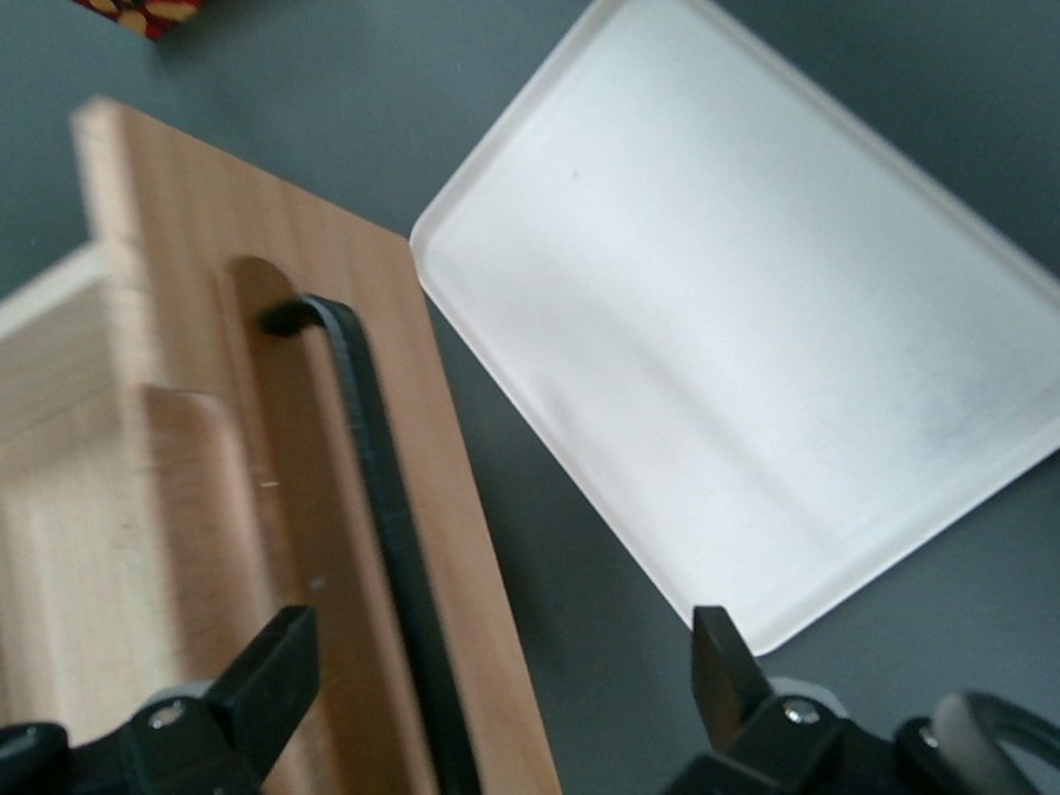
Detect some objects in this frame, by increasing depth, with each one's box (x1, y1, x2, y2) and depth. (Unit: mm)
wooden drawer: [0, 101, 558, 793], 173 mm
white plastic tray: [412, 0, 1060, 653], 397 mm

